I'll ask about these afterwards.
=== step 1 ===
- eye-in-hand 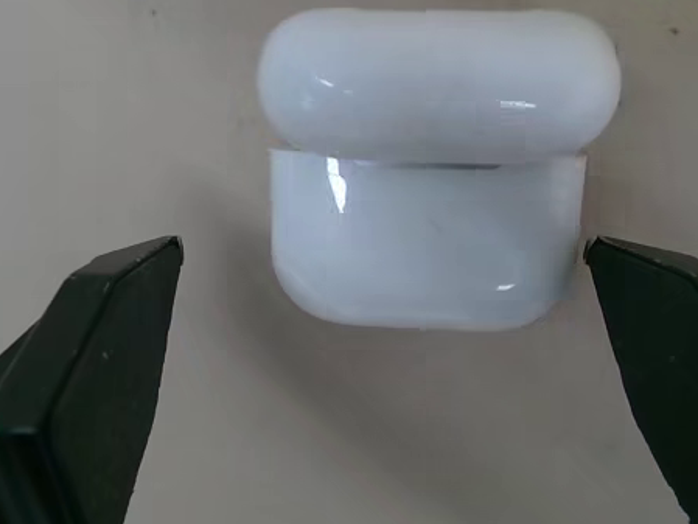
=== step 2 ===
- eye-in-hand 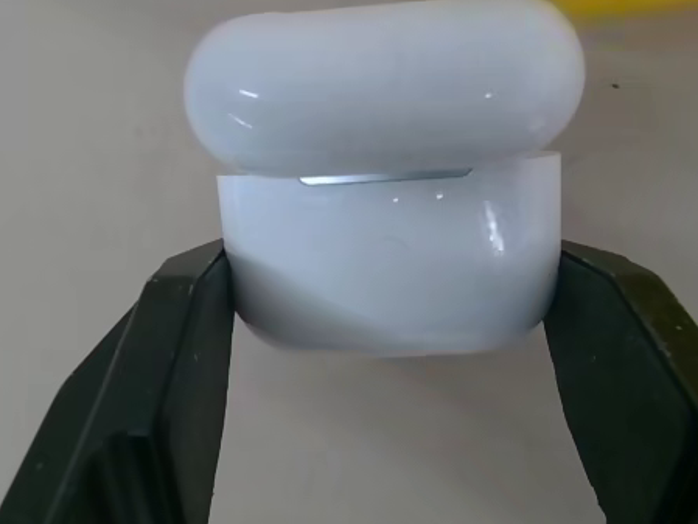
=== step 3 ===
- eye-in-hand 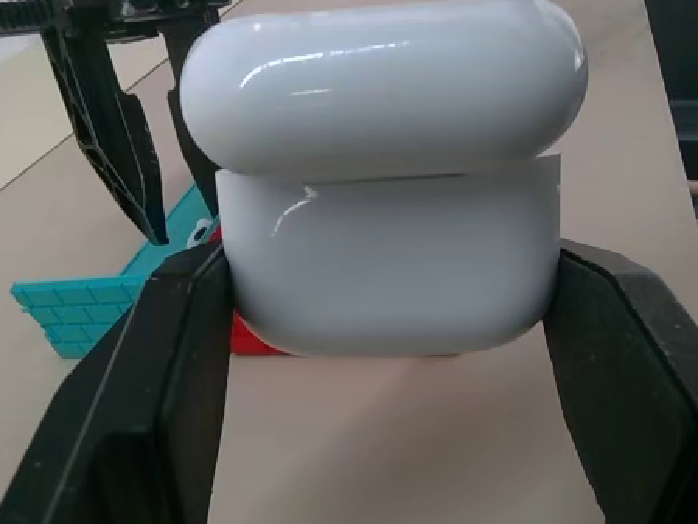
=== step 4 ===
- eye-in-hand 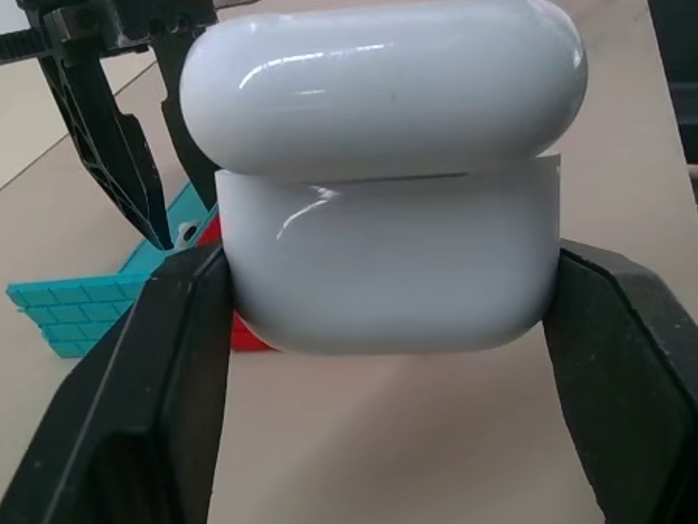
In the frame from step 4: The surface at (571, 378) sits nine centimetres from the camera.
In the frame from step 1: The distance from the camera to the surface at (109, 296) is seven centimetres.
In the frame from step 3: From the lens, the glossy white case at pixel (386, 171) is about eight centimetres away.
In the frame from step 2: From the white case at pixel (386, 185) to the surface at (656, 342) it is four centimetres.
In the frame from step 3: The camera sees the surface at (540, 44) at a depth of seven centimetres.
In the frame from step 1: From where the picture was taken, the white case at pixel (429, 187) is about nine centimetres away.
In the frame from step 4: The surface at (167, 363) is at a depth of seven centimetres.
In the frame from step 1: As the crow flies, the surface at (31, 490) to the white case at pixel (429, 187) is six centimetres.
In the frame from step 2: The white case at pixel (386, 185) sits eight centimetres from the camera.
